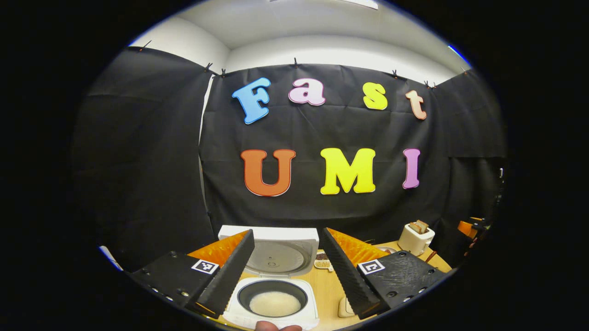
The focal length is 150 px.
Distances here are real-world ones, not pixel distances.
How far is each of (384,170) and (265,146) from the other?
28.95 inches

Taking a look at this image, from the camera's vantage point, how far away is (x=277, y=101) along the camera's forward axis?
820 millimetres

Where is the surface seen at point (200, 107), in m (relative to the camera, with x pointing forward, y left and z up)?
(0.759, 0.622, 0.460)

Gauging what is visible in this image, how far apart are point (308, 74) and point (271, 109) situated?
1.282 feet

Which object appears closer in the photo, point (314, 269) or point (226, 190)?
point (314, 269)

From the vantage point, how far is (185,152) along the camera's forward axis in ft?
2.267

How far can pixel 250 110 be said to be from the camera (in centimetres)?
82.5

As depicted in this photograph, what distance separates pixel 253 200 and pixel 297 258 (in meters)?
0.579

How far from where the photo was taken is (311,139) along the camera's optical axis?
819mm

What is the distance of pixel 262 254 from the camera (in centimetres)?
29.4

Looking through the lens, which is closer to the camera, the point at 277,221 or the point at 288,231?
the point at 288,231

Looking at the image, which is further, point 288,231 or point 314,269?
point 314,269

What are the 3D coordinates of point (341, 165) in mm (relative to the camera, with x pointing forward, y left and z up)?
(811, -272, 14)

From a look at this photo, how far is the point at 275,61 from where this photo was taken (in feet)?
2.687

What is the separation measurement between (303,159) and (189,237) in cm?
89.0

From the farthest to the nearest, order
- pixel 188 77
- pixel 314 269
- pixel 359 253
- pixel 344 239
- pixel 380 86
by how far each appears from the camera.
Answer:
pixel 380 86
pixel 188 77
pixel 314 269
pixel 344 239
pixel 359 253

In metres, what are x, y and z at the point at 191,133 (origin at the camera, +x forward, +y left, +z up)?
(0.723, 0.631, 0.244)

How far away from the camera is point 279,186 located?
0.822 meters

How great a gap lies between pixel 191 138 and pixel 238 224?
680 mm

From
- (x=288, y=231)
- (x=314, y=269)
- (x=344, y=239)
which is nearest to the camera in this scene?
(x=344, y=239)

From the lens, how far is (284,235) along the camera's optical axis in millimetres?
277

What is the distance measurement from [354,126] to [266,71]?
741mm

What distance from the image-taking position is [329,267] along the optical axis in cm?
51.7
